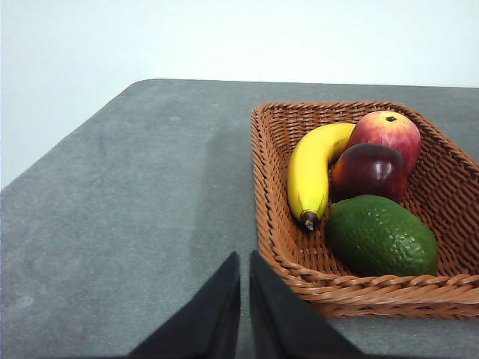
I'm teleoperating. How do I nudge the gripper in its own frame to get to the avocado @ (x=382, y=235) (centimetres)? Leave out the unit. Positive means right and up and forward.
[+9.1, -4.4, +9.6]

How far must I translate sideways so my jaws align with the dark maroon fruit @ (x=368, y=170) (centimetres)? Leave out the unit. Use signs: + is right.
+10.4

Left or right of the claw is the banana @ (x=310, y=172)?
right

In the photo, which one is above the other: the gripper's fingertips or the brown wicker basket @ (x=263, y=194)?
the brown wicker basket @ (x=263, y=194)

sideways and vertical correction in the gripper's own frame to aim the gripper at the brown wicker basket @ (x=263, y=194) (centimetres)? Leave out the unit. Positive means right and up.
[+1.3, -3.0]

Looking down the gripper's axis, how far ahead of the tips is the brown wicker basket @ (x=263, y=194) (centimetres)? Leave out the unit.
13.3

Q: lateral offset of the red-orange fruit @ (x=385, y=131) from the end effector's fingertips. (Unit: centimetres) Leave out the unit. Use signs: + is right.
+13.5

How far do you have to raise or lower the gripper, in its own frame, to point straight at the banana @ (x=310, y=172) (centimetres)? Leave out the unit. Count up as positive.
-3.1

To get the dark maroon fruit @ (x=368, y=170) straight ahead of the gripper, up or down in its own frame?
down

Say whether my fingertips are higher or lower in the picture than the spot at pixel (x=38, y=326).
higher

